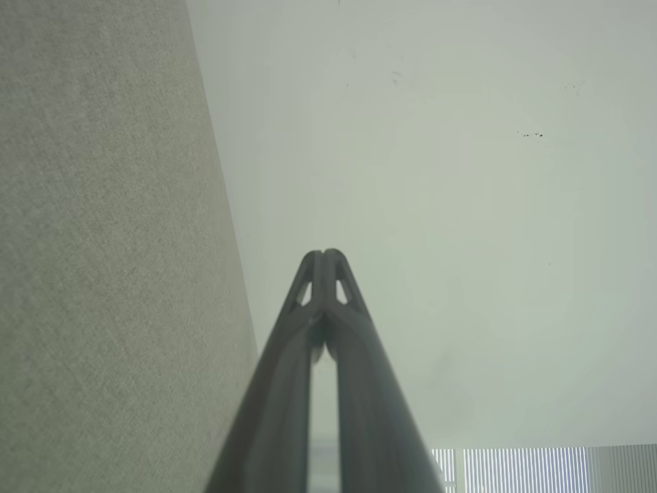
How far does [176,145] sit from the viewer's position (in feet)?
0.927

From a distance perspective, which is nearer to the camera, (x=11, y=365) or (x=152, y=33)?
(x=11, y=365)

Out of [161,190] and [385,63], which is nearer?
[161,190]

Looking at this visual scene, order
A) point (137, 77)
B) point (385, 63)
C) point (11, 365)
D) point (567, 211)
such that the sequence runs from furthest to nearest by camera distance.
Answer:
point (567, 211) → point (385, 63) → point (137, 77) → point (11, 365)

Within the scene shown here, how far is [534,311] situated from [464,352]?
21.2 centimetres

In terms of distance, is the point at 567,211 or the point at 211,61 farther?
the point at 567,211

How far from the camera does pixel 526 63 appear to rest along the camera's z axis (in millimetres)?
513

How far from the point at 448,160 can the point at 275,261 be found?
0.417 metres

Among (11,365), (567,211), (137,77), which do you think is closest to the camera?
(11,365)

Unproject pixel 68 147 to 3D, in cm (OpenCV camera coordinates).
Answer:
(-13.3, -5.1, 16.9)

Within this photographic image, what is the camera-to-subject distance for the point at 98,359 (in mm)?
193

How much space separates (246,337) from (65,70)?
382 mm

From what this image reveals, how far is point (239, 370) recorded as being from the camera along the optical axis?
445 mm

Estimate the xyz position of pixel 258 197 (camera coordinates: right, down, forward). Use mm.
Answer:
(-138, -96, 658)

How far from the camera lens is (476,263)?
2.421 feet

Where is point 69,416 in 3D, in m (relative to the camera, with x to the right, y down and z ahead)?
(-0.135, 0.089, 0.175)

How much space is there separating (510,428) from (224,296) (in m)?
1.041

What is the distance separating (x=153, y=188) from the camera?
0.246 m

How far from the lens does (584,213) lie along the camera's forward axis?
0.650 metres

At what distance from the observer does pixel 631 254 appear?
2.319 ft

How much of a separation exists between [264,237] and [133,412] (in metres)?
0.505

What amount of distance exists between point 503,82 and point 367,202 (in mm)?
312

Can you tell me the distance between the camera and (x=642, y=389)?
0.906 meters
